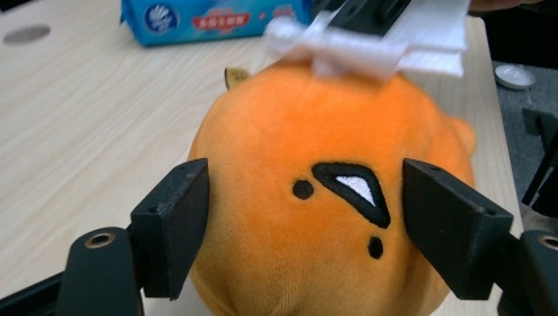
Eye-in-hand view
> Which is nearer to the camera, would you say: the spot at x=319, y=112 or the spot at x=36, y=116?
spot at x=319, y=112
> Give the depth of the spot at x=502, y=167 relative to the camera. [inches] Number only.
8
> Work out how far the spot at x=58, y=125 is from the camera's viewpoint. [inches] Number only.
9
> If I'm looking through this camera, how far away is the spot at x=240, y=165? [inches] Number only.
3
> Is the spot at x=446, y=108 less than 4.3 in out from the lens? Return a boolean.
false
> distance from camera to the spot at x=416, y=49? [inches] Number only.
5
